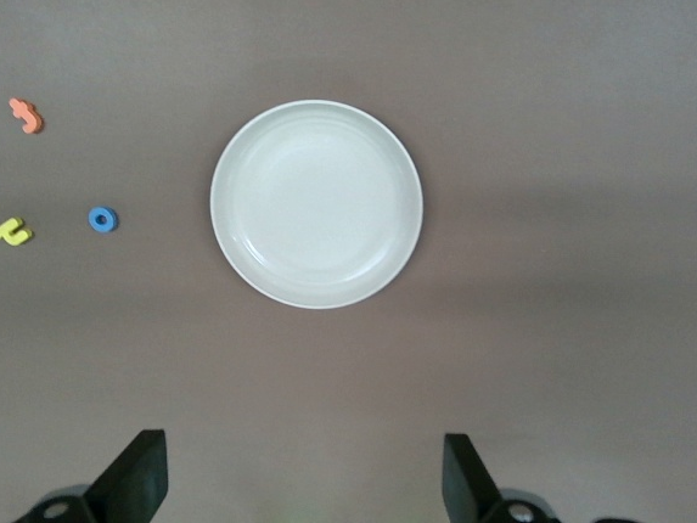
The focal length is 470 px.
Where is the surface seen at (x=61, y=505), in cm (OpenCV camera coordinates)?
(-6.6, 5.6, 10.5)

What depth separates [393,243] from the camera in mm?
464

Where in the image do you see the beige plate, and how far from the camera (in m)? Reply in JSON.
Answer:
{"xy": [315, 204], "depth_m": 0.459}

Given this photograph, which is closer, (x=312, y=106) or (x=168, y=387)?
(x=312, y=106)

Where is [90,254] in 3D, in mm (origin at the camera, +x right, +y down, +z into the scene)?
(-269, -7, 484)

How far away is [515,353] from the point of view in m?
0.52

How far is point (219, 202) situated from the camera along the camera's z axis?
44.3 centimetres

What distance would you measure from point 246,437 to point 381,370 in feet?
0.61

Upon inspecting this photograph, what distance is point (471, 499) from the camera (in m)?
0.12

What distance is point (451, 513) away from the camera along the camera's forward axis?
0.14m

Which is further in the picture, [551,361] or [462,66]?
[551,361]

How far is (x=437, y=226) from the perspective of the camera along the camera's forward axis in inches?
18.52

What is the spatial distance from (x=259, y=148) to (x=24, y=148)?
231mm

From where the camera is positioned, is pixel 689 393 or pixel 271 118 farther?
pixel 689 393

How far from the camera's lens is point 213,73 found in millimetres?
425

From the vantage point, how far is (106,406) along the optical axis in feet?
1.79

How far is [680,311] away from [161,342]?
0.56m

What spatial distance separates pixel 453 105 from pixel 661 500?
1.806 feet
